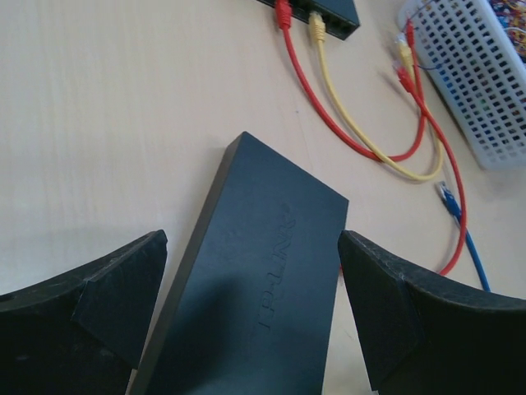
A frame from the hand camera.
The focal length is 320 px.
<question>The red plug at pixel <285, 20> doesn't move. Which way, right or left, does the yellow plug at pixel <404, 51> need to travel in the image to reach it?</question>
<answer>left</answer>
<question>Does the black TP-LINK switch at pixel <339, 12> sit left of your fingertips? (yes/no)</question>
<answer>no</answer>
